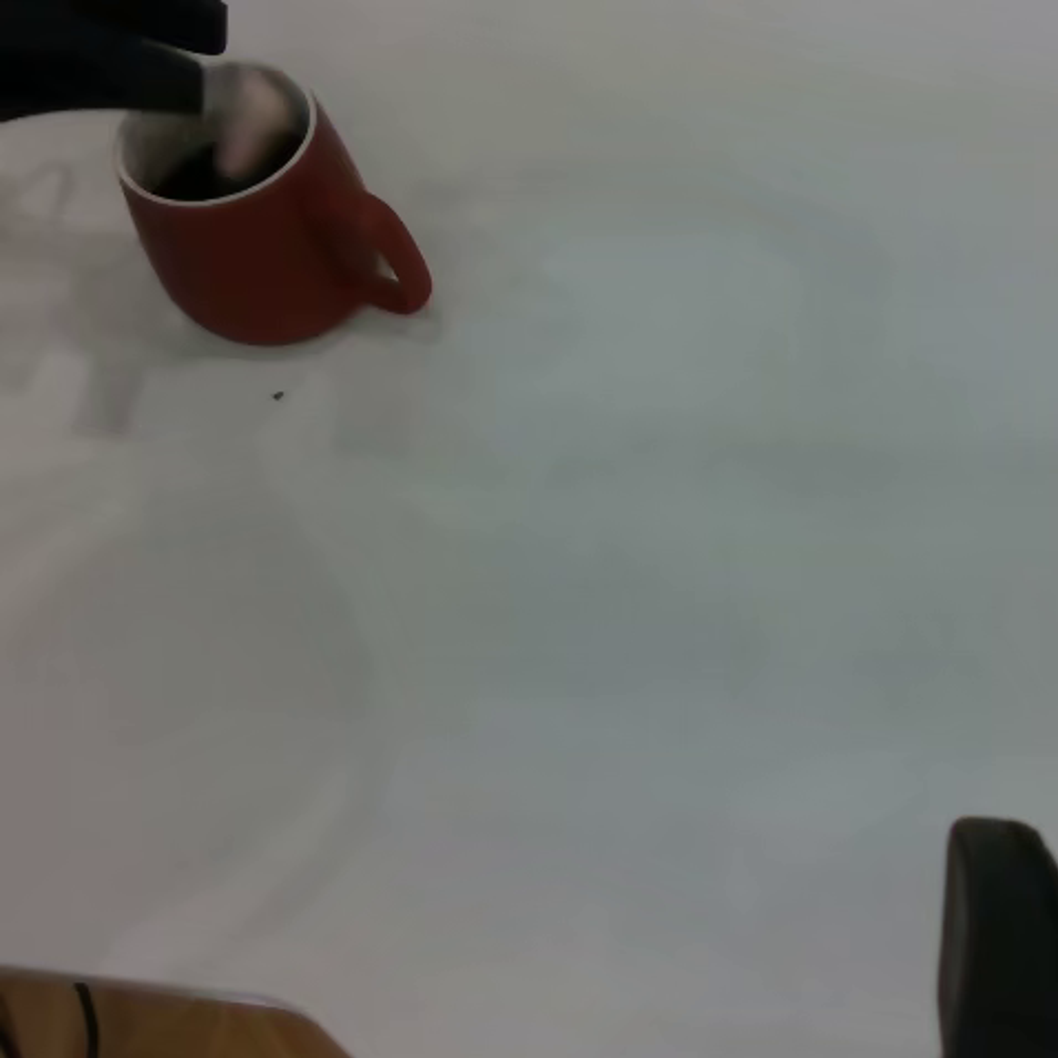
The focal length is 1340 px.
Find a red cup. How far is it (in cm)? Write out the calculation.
Pixel: (268, 264)
Edge pixels: (147, 254), (362, 184)
Span in pixels = sqrt((362 - 147)^2 + (254 - 184)^2) = 226 px
True span ≈ 7.9 cm
Distance = focal length * true span / span in pixels = 1340 * 7.9 / 226 = 46.8 cm
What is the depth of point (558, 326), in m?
0.529
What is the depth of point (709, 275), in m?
0.541
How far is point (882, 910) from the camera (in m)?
0.417
